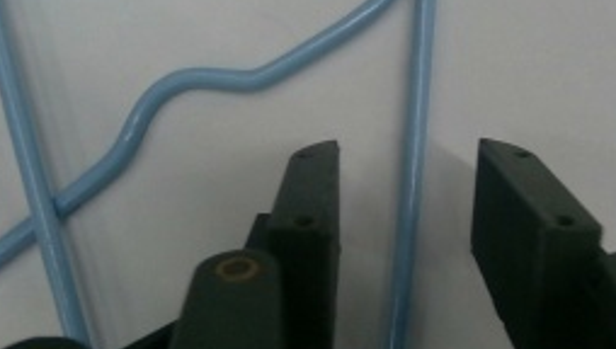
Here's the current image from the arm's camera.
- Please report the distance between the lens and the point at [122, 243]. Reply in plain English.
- The point at [122, 243] lies at roughly 0.121 m from the camera.
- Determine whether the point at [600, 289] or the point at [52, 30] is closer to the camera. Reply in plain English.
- Depth-wise, of the point at [600, 289] and the point at [52, 30], the nearer is the point at [600, 289].
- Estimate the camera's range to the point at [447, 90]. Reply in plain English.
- The distance between the lens and the point at [447, 90] is 0.116 m.
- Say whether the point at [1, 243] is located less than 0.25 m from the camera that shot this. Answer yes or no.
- yes
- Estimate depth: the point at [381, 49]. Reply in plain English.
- The camera is separated from the point at [381, 49] by 0.118 m.
